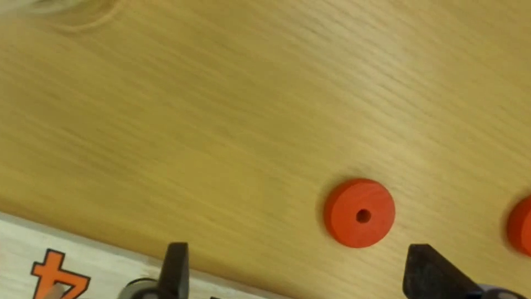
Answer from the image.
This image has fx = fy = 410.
Query: The orange disc @ x=359, y=209 is how far from the camera?
Result: 21.2 cm.
Query: What distance is there between the orange disc @ x=359, y=209 and the number board @ x=32, y=256?
Result: 16.7 cm.
Query: I'm about to grab the orange disc @ x=359, y=209. How wide is it?
Result: 3.7 cm.
